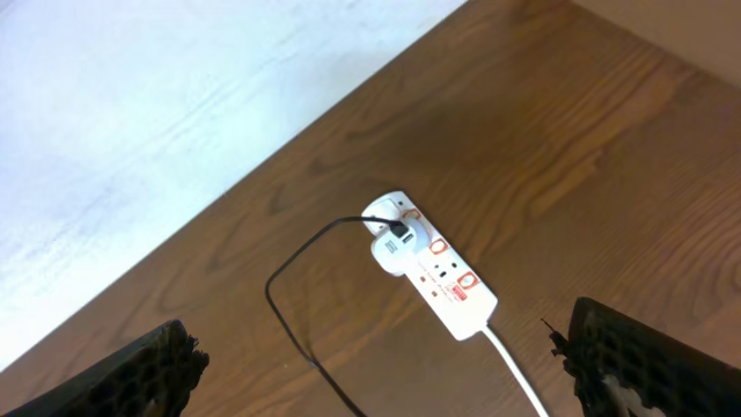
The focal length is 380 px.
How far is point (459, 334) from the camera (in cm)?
42.4
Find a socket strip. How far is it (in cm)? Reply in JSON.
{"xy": [459, 297], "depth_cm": 43.3}
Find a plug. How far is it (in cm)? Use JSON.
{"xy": [402, 241], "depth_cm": 44.5}
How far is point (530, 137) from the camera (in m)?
0.503
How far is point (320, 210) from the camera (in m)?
0.570
